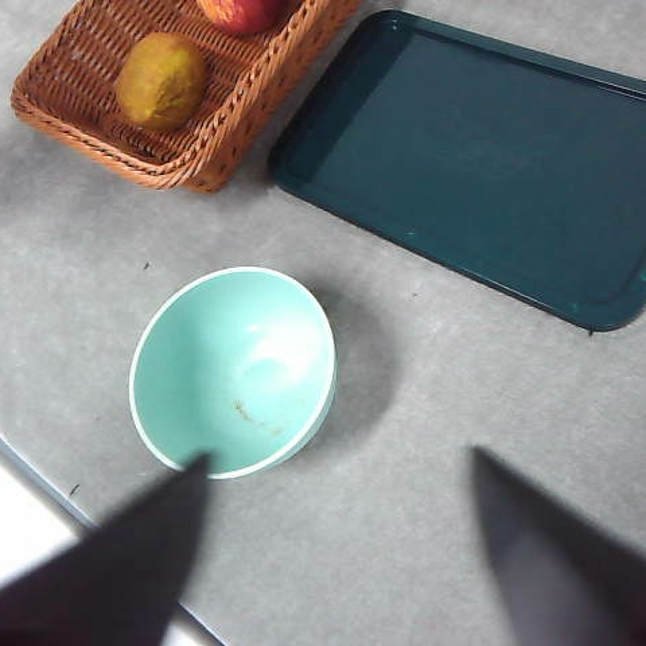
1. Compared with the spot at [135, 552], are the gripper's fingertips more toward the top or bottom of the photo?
Top
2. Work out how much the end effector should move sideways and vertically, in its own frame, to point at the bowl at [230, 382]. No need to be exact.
7 cm to the left and 10 cm down
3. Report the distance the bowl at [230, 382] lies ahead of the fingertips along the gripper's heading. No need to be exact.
Approximately 24 cm
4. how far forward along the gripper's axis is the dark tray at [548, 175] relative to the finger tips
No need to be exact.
Approximately 28 cm
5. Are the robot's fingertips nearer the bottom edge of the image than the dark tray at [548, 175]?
Yes
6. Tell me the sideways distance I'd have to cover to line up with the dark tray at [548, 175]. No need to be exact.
13 cm to the right
